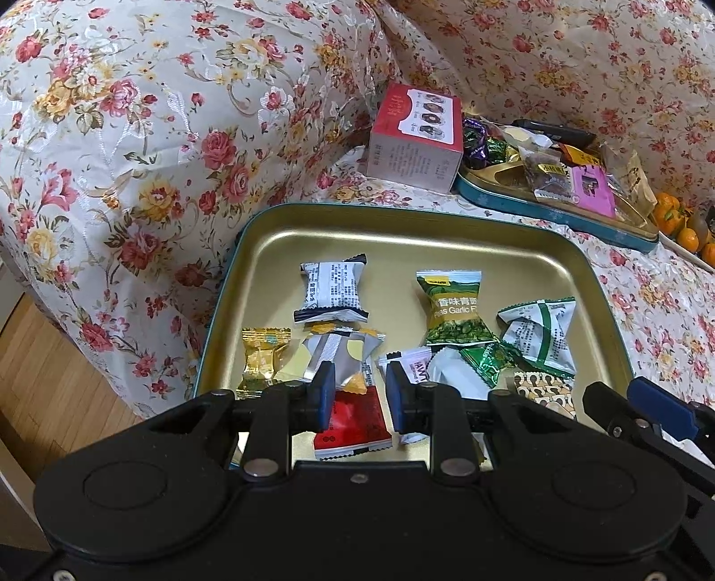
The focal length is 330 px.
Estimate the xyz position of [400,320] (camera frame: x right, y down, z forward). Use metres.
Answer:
(0.030, 0.022, 0.253)

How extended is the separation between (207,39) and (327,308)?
0.22 m

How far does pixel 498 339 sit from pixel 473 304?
3.2 cm

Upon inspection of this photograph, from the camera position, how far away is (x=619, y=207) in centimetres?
32.7

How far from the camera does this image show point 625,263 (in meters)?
0.30

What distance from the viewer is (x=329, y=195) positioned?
34.8 centimetres

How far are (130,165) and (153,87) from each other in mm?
54

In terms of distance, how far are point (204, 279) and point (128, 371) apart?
0.09 metres

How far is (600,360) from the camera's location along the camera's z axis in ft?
0.75

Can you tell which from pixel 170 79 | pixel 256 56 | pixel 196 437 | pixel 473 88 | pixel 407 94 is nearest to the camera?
pixel 196 437

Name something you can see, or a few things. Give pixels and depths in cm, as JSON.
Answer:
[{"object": "red packet", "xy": [353, 423], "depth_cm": 19.5}, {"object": "gold tin tray", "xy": [402, 233], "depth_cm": 29.5}, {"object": "green pea packet", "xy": [453, 309], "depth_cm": 23.2}]

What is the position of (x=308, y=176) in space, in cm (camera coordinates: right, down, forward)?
(-5.5, -12.0, 33.4)

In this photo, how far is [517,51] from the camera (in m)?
0.32

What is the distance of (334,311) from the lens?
23.3cm

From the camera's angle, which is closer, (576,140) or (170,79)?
(170,79)

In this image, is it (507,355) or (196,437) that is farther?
(507,355)

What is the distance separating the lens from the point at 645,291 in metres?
0.28

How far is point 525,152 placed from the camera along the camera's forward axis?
320 mm
